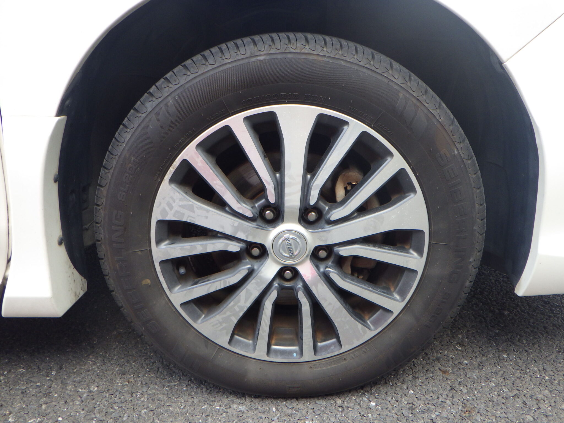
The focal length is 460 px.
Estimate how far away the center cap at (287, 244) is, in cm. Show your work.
Opposite edges: (272, 246), (306, 246)
Real size ~ 5.5 cm
Size in pixels = 306 - 272 = 34 px
Distance = focal length * real size / size in pixels = 460 * 5.5 / 34 = 74.4 cm
